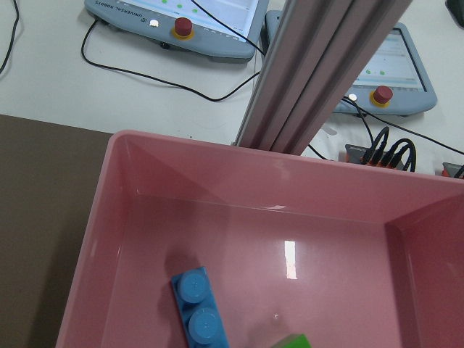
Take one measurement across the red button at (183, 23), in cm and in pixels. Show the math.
True size ≈ 2.9 cm
Edges: (183, 17), (183, 35)
Size in pixels = 35 - 17 = 18 px
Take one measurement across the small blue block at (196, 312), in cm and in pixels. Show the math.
True size ≈ 3.1 cm
Edges: (181, 317), (216, 306)
Size in pixels = √((216 - 181)² + (317 - 306)²) = 37 px
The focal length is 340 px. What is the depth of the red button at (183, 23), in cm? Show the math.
Distance = focal length · true size / size in pixels = 340 · 2.9 / 18 = 54.8 cm
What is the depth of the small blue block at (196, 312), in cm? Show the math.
Distance = focal length · true size / size in pixels = 340 · 3.1 / 37 = 28.5 cm
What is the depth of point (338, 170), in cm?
29.4
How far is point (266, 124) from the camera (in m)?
0.291
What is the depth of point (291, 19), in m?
0.197
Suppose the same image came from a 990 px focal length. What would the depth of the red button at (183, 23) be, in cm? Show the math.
Distance = focal length · true size / size in pixels = 990 · 2.9 / 18 = 159.5 cm
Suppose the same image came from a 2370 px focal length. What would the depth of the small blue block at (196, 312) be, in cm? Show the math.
Distance = focal length · true size / size in pixels = 2370 · 3.1 / 37 = 198.6 cm
